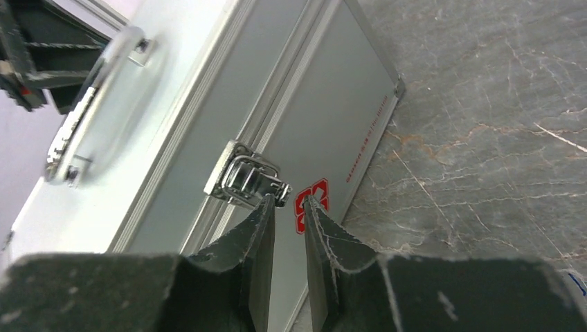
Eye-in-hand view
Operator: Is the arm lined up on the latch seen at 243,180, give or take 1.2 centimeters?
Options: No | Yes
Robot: No
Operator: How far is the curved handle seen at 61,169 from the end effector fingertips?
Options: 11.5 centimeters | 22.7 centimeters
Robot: 11.5 centimeters
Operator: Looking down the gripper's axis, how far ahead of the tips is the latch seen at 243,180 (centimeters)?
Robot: 0.6 centimeters
